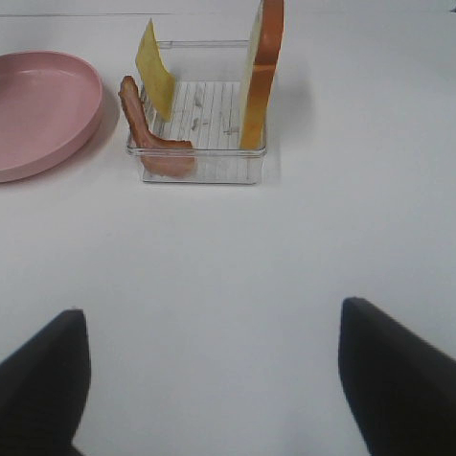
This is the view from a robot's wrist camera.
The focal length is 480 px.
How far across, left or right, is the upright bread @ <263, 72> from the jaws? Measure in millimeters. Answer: 54 mm to the right, roughly.
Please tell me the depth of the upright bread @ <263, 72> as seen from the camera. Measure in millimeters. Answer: It's about 422 mm away.
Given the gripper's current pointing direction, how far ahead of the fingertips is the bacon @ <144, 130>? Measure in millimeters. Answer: 367 mm ahead.
